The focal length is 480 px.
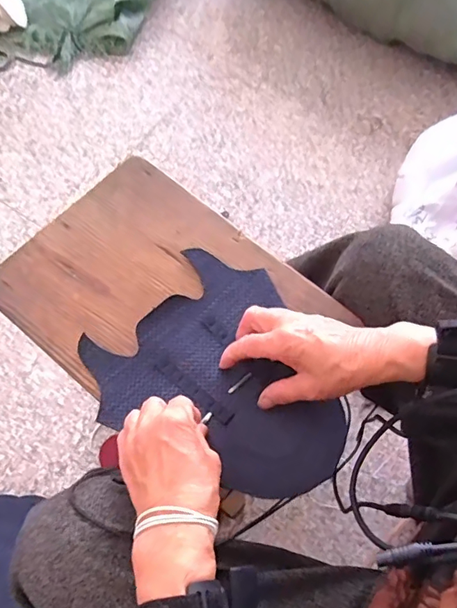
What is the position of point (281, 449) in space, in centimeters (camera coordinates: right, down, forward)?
(4.8, 13.3, 41.0)

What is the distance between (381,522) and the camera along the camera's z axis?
2.390 feet

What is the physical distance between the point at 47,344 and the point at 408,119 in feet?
3.194

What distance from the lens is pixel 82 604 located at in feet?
1.044

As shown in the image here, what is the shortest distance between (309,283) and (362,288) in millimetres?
60

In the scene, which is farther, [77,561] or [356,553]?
[356,553]

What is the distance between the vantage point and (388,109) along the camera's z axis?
1.143 m

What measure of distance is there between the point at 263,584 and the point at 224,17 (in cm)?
133.3

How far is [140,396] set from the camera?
447mm

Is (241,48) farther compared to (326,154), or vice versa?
(241,48)

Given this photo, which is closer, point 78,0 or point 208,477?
point 208,477

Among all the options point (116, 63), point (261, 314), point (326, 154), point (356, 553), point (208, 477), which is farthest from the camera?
point (116, 63)

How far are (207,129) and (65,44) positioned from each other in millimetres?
412

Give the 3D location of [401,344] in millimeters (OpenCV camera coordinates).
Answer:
(133, 34, 355)

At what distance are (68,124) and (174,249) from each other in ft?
2.603

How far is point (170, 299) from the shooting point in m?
0.489

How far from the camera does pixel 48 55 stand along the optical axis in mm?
1258

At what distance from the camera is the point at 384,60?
47.91 inches

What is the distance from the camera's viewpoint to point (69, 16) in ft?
4.171

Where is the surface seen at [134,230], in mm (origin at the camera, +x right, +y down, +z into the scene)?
(-96, -70, 534)

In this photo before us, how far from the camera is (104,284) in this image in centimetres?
50.6

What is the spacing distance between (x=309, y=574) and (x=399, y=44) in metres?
1.214

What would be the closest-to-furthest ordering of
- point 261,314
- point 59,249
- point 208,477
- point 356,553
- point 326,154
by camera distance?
point 208,477 < point 261,314 < point 59,249 < point 356,553 < point 326,154
